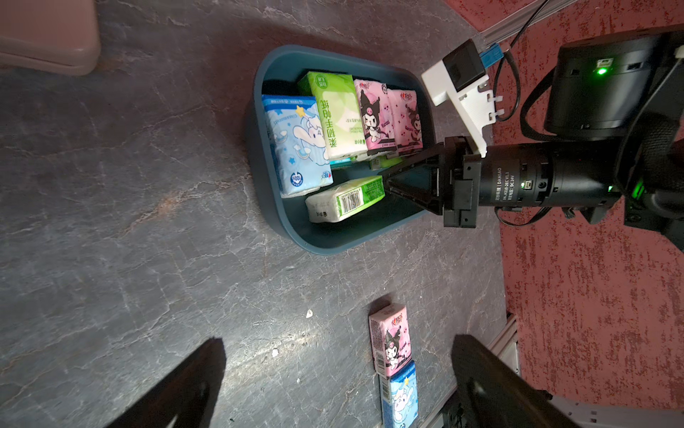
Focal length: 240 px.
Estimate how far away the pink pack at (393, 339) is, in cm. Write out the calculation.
Real size ≈ 5.5 cm
Opposite edges: (371, 342), (410, 338)
Size in pixels = sqrt((410 - 371)^2 + (342 - 338)^2) = 39 px
Depth = focal length * real size / size in pixels = 240 * 5.5 / 39 = 33.8 cm
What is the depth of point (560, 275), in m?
0.604
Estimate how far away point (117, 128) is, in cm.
17.3
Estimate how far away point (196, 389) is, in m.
0.077
